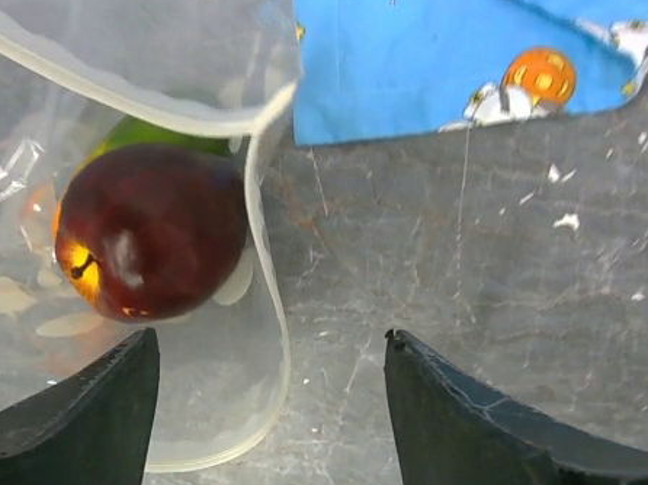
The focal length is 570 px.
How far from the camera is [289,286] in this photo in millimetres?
315

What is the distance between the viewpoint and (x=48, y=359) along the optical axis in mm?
342

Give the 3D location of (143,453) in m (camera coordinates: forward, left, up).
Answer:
(0.121, 0.040, -0.047)

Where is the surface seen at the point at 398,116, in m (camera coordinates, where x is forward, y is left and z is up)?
(0.315, -0.040, 0.068)

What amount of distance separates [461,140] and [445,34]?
0.060 metres

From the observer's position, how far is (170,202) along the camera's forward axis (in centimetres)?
22.1

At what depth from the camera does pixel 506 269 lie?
0.290 m

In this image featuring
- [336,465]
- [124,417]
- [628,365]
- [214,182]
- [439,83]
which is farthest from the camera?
[439,83]

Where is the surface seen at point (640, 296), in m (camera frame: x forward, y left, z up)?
(0.274, -0.146, -0.026)

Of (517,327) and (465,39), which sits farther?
(465,39)

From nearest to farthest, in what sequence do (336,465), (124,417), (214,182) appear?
(124,417)
(214,182)
(336,465)

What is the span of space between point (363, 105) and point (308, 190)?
5.6 centimetres

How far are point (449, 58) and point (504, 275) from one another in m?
0.119

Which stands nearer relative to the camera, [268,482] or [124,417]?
[124,417]

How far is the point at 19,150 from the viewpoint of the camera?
379 mm

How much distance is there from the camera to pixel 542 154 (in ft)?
0.971

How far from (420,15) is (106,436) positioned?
11.44 inches

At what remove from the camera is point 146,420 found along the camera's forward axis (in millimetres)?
125

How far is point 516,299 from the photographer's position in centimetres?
28.6

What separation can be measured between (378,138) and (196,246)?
0.137 meters

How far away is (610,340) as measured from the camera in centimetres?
27.3

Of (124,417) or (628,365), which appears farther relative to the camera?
(628,365)

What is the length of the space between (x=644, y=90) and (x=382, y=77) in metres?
0.128
